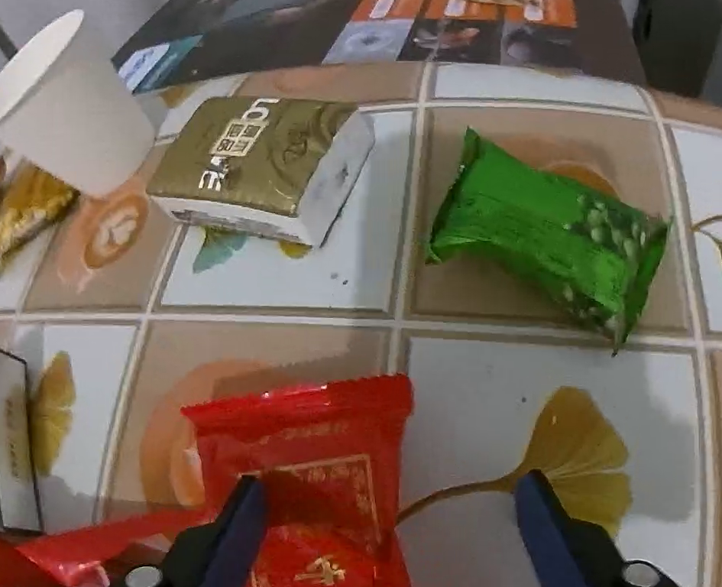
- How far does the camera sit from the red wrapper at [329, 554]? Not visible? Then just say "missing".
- 103 mm.
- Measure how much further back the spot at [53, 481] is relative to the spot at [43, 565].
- 31 mm.
